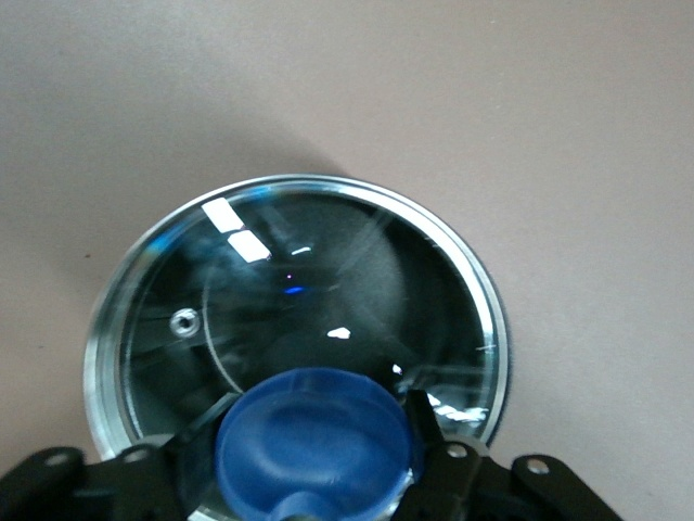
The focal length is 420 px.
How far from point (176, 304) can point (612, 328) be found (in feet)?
0.875

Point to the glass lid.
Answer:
[324, 282]

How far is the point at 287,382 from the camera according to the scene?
0.138 m

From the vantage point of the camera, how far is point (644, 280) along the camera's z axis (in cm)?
26.7

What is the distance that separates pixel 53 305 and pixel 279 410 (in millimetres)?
198

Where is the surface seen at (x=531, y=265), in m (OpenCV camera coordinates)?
(0.113, 0.000, 0.261)

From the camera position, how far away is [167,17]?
0.227 m

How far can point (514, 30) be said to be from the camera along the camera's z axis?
23.6cm

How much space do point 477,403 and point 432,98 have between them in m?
0.169

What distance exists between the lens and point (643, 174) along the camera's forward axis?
25.4cm

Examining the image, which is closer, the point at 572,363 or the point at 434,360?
the point at 434,360

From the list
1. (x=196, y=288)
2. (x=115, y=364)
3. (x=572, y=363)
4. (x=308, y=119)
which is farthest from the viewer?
(x=572, y=363)

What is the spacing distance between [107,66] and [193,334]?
0.509 ft

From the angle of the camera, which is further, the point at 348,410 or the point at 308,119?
the point at 308,119

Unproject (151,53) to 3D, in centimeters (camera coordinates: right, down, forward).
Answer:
(-11.0, -11.6, 23.0)

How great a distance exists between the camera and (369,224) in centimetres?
23.6

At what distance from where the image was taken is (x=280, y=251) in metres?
0.234

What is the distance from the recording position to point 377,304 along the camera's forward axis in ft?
0.813
